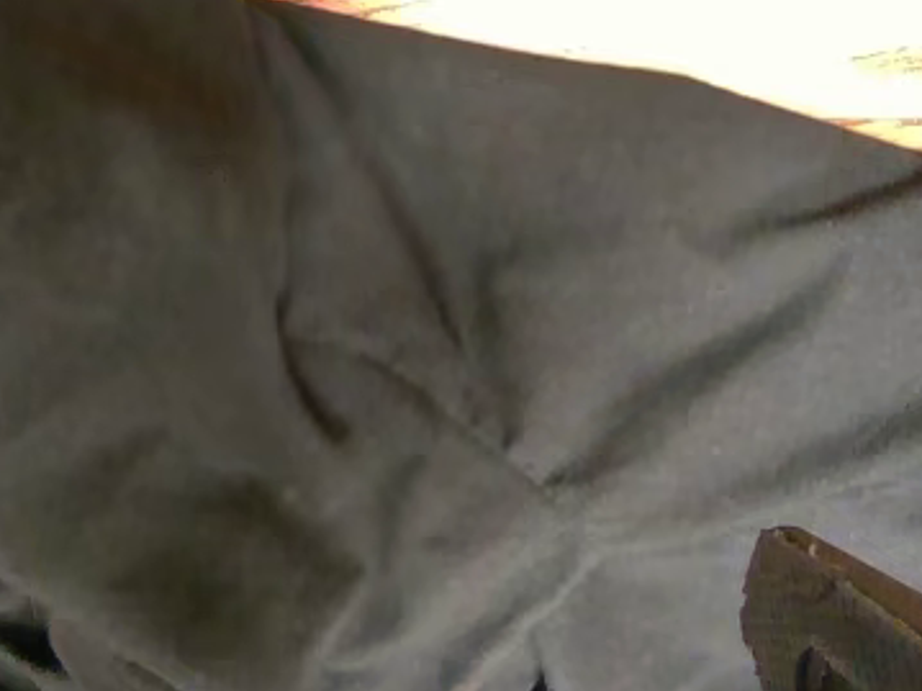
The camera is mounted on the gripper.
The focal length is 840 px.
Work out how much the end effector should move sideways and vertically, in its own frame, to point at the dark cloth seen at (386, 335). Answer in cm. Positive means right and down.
+0.7, +4.2
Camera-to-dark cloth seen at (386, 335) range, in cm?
22.0
